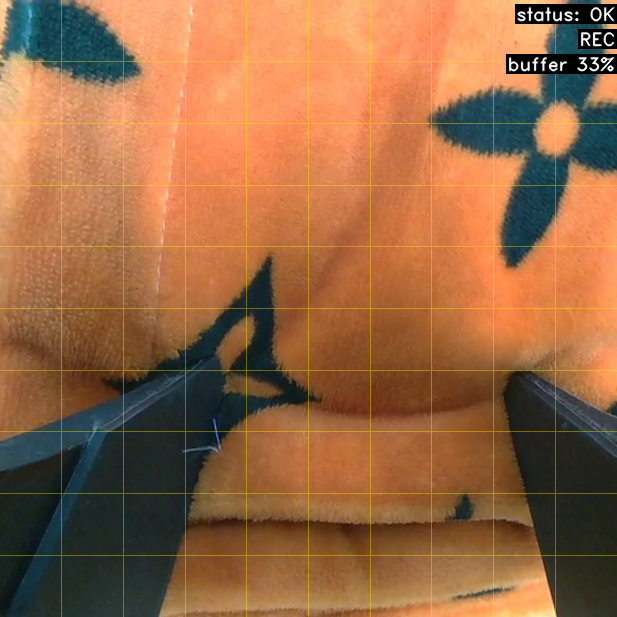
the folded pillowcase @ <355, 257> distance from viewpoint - 124 mm
